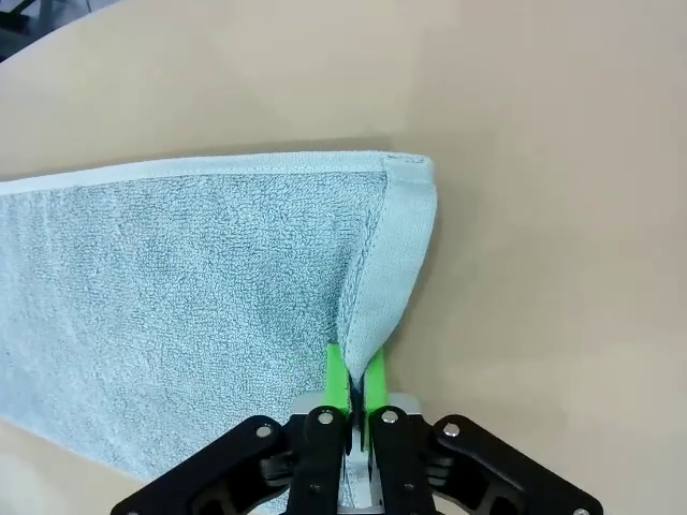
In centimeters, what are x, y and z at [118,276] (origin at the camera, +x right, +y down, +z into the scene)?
(-10.7, 0.4, 16.1)

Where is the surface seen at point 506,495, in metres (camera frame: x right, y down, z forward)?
(0.040, 0.056, 0.078)

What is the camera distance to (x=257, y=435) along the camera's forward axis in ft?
0.313

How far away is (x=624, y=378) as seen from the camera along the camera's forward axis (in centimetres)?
14.3

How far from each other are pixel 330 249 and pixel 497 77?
0.296 feet

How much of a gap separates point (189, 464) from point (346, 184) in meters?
0.101

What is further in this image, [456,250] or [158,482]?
[456,250]

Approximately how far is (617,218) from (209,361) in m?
0.185

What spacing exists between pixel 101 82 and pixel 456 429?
206 millimetres

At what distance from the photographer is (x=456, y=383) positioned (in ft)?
0.507

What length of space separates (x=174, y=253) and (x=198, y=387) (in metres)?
0.065

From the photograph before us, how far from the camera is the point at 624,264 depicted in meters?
0.132

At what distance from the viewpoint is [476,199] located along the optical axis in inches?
5.38

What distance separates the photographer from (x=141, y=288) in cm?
16.1

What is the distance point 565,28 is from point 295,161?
0.121 metres

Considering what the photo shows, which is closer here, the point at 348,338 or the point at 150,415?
the point at 348,338

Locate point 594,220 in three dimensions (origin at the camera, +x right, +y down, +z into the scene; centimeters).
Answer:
(9.8, -1.8, 13.1)

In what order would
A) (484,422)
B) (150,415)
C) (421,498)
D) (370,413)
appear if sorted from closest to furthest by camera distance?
(421,498), (370,413), (484,422), (150,415)

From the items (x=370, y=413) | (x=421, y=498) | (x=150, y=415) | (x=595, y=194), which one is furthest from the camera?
(x=150, y=415)

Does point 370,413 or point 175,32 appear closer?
point 370,413

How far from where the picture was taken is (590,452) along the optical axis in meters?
0.154

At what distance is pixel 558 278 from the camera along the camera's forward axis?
0.138 metres

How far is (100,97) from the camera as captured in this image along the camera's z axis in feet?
0.485
